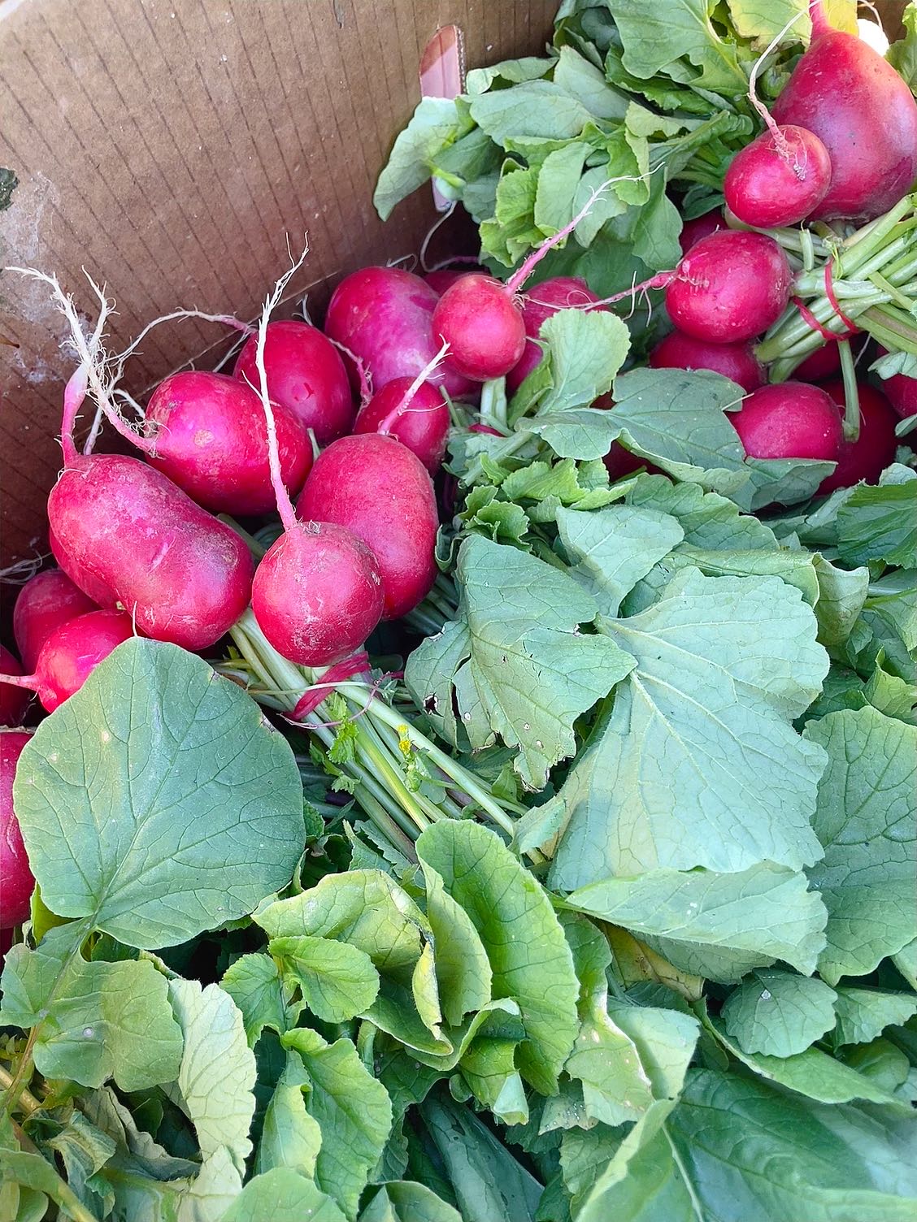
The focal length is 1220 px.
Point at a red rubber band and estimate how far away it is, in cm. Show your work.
Position in the image: (329, 682)
Opposite edges: (289, 719), (366, 652)
Apparent size = √((366 - 289)² + (719 - 652)²) = 102 px
Actual size ≈ 3.1 cm
Distance = focal length · actual size / apparent size = 1220 · 3.1 / 102 = 37.1 cm
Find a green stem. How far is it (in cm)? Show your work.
Position in the image: (850, 392)
Opposite edges: (845, 340), (853, 443)
Apparent size = √((853 - 845)² + (443 - 340)²) = 103 px
Actual size ≈ 3.8 cm
Distance = focal length · actual size / apparent size = 1220 · 3.8 / 103 = 45.0 cm
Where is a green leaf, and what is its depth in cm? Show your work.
Position in the image: (701, 738)
Opposite edges: (632, 873), (779, 582)
Apparent size = √((779 - 632)² + (873 - 582)²) = 326 px
Actual size ≈ 8.8 cm
Distance = focal length · actual size / apparent size = 1220 · 8.8 / 326 = 32.9 cm
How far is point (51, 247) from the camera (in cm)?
36.8
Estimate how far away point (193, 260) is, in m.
0.410
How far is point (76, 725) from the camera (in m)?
0.331
